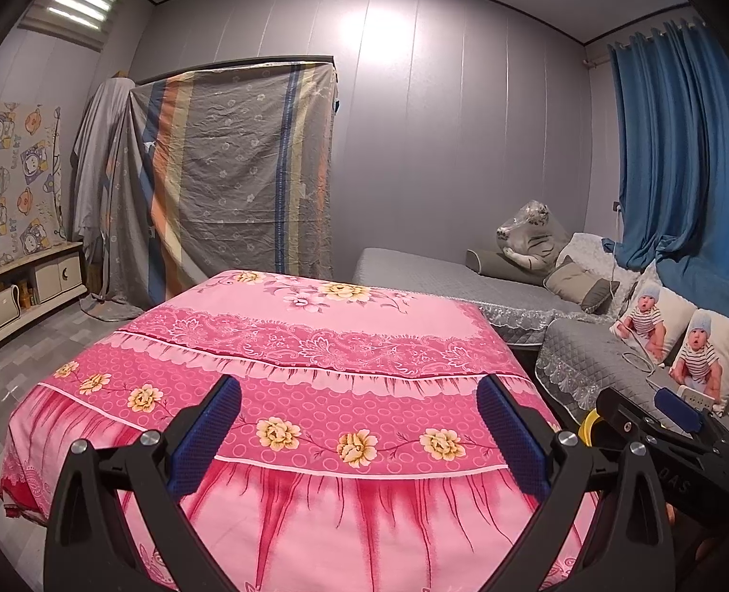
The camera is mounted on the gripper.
3D dist the point at x=531, y=212 to the point at x=395, y=475:
205 centimeters
d(the point at x=270, y=278, the point at x=343, y=246):
142 centimeters
the point at x=531, y=212 camera range:
176 centimeters
deeper of the point at x=378, y=368 and the point at x=278, y=316:
The point at x=278, y=316
depth of the point at x=343, y=246:
213 centimeters
camera proximity the point at x=395, y=475 vs the point at x=289, y=251:
The point at x=395, y=475
